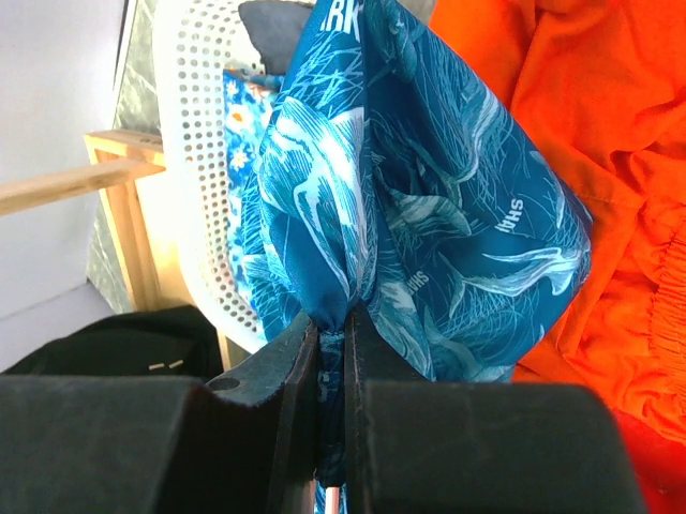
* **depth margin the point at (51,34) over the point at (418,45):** 34 centimetres
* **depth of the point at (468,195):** 17 centimetres
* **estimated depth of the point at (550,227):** 18 centimetres
